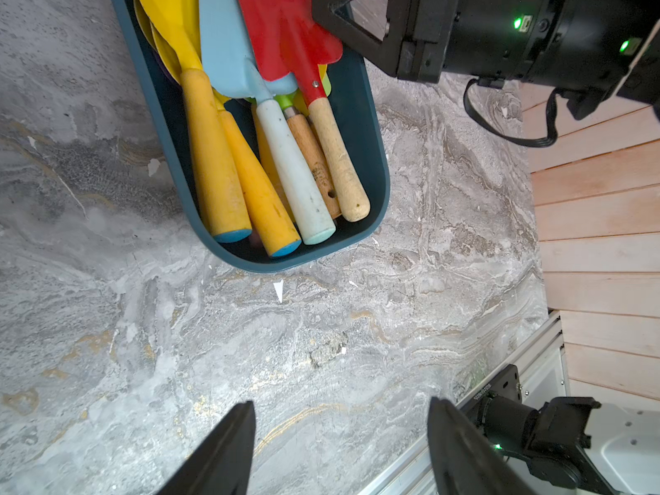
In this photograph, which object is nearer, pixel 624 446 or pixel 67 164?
pixel 67 164

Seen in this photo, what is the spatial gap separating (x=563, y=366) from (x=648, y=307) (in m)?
0.180

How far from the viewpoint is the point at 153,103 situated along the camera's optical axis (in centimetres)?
15.2

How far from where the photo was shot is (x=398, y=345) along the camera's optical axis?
325mm

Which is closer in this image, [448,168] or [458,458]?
[458,458]

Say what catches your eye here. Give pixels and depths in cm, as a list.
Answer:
- red shovel (292, 37): 20.2 cm

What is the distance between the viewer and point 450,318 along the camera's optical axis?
1.238 ft

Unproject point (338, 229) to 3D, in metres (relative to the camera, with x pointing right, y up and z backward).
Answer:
(0.007, 0.013, -0.231)

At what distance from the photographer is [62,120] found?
0.185m

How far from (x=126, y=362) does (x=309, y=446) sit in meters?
0.171

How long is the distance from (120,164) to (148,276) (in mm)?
74

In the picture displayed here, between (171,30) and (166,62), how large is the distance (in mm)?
18

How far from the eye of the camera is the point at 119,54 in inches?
7.97

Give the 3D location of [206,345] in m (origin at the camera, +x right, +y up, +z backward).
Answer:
(-0.095, -0.072, -0.221)

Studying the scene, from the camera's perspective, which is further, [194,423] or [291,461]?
[291,461]

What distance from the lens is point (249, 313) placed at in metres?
0.239

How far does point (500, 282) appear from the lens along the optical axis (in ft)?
1.480

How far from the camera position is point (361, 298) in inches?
11.85
